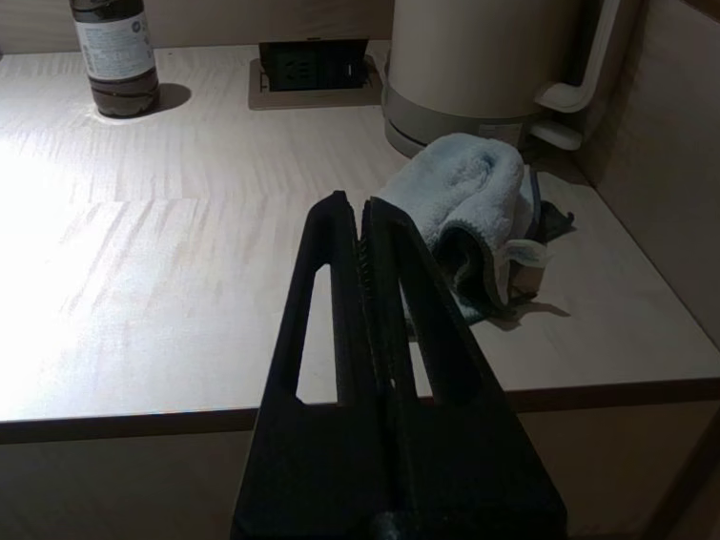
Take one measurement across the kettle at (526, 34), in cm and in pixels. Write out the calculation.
Real size ≈ 16.4 cm
Endpoints: (394, 9), (607, 50)
Size in pixels = √((607 − 394)² + (50 − 9)²) = 217 px
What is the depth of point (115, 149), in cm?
53.8
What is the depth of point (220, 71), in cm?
66.7
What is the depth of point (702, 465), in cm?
36.9
